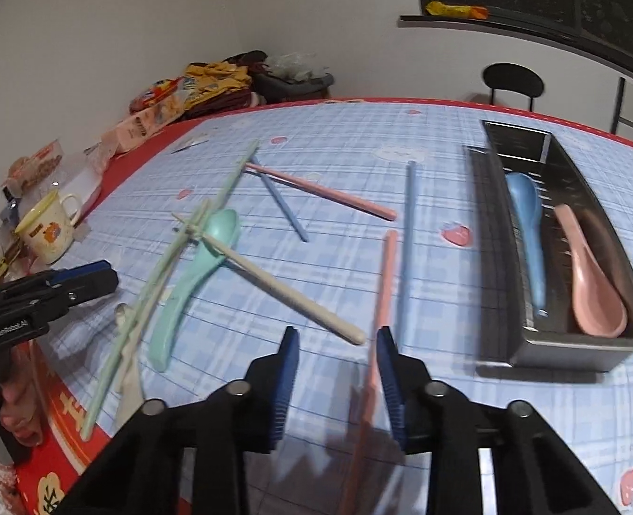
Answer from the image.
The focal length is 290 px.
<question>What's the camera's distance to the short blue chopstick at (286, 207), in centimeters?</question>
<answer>26.7 centimeters.</answer>
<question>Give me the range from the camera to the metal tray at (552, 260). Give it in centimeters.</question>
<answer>About 16.5 centimeters.</answer>
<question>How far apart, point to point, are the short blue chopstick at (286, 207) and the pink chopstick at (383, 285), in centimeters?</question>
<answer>I'd say 12.6 centimeters.</answer>
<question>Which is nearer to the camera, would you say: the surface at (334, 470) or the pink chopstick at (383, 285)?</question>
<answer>That's the surface at (334, 470).</answer>
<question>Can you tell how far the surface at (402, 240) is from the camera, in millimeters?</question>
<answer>About 213 millimeters from the camera.</answer>
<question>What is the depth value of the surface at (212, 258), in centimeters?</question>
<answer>Somewhere near 22.7 centimeters.</answer>
